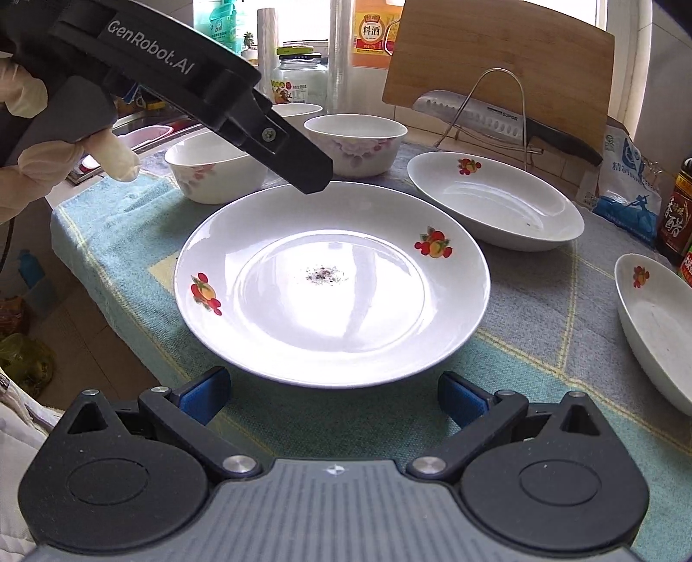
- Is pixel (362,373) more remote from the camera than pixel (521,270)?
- nope
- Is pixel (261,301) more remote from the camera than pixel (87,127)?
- yep
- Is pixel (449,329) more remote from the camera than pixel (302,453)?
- yep
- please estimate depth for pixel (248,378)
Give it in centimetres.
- 15.5 cm
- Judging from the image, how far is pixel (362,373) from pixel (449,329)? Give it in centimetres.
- 4.8 cm
